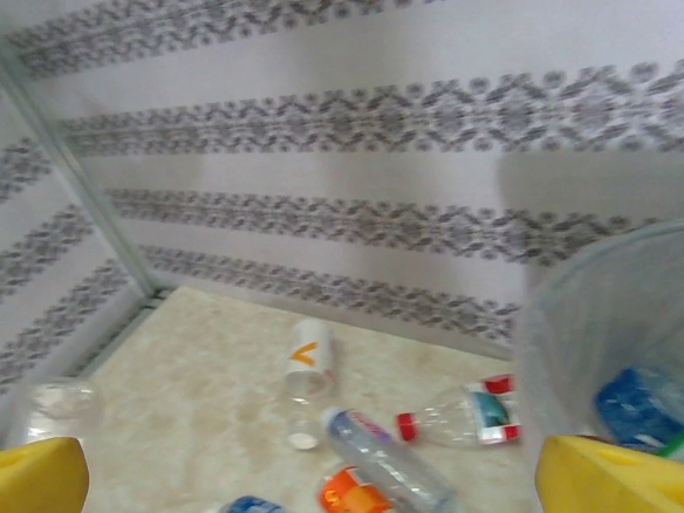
If the gripper moved left, as seen from its wrist camera, would that carry it toward the blue-labelled bottle near (638, 404)?
1. no
2. yes
Answer: 1
If the gripper needs to reach the blue-labelled bottle near (638, 404), does it go right or left from the camera's viewpoint?
1. right
2. left
Answer: 1
If the camera pans steadily, which direction, left or right, keeps the bin near (589, 328) in view the longest?
1. right
2. left
Answer: 1
